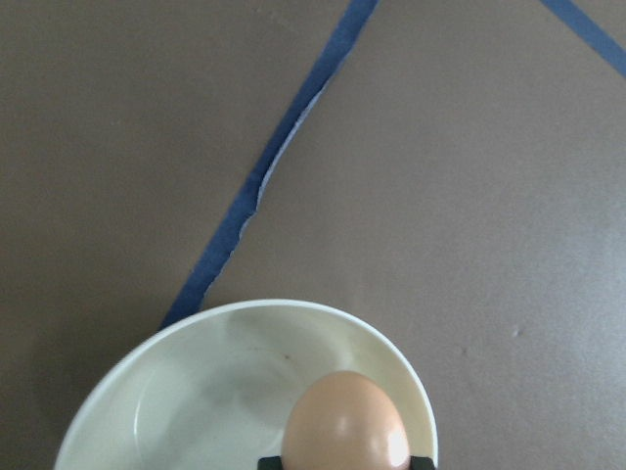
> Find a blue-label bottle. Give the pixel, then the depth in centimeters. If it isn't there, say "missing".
missing
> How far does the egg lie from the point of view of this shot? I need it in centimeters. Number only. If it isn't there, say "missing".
15
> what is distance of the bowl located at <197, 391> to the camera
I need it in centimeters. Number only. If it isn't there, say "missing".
18
